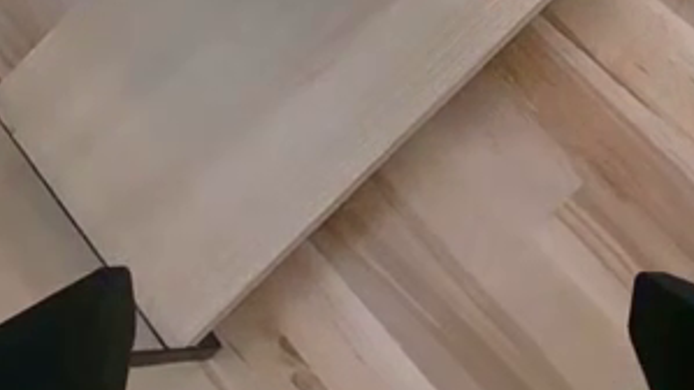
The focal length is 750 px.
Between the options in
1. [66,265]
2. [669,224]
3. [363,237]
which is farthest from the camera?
[66,265]

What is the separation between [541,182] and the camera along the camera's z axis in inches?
15.44

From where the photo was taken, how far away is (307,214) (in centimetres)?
37.4

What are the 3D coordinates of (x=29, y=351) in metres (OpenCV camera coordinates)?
(-0.032, 0.016, 0.076)

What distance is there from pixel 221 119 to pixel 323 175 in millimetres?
65

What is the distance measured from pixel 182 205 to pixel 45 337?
1.044ft

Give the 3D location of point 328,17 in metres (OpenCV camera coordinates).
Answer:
(-0.010, -0.093, 0.389)

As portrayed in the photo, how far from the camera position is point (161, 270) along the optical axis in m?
0.39

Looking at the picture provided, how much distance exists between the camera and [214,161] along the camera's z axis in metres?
0.39

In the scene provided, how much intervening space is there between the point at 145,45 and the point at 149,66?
13mm

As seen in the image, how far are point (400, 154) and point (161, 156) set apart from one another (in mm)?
129

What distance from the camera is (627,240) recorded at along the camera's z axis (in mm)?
377

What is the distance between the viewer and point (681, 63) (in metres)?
0.38

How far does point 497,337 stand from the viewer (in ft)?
1.26

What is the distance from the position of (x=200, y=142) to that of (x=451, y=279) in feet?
0.49

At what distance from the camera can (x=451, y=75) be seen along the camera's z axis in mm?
368

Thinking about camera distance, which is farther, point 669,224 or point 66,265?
point 66,265

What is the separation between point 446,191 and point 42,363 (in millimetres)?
338

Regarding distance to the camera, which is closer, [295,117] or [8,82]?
[295,117]

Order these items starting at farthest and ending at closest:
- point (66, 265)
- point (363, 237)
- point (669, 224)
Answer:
point (66, 265) → point (363, 237) → point (669, 224)

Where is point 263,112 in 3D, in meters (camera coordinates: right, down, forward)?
(-0.044, -0.043, 0.390)

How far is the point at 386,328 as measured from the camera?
1.312 feet
